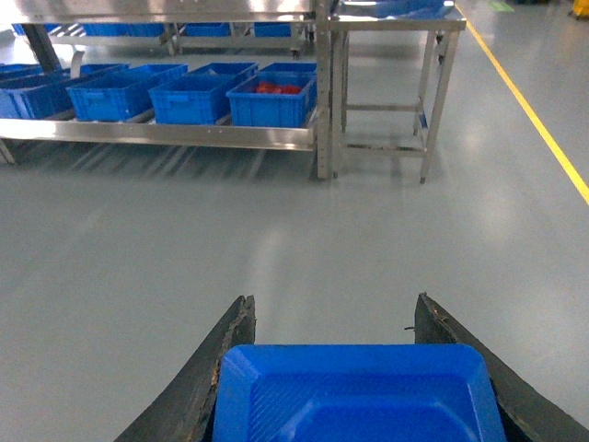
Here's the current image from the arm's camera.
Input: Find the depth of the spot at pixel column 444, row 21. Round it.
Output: 1.5 meters.
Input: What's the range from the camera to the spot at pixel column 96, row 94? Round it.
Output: 1.8 meters.
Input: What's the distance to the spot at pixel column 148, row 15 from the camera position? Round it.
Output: 1.4 meters.
